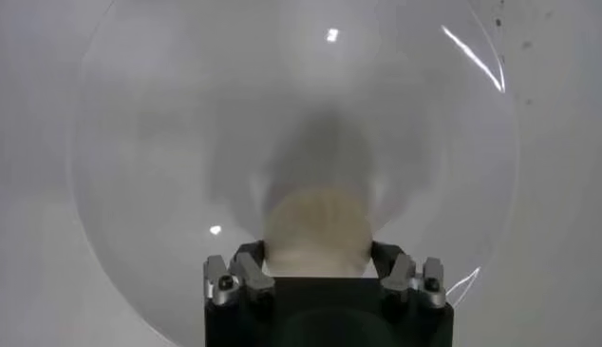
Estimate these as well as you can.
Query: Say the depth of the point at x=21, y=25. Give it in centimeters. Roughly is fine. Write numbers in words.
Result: Twenty-two centimetres
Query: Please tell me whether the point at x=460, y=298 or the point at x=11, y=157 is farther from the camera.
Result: The point at x=460, y=298
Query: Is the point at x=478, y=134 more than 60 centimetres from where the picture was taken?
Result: No
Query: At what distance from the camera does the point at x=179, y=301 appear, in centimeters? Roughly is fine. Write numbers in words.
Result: Twenty-two centimetres
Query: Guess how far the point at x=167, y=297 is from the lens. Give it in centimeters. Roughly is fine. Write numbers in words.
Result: Twenty-two centimetres
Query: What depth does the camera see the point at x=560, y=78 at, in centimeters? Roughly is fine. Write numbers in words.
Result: Twenty-seven centimetres
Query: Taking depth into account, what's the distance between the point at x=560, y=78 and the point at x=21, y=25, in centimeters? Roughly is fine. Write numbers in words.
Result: Forty-two centimetres
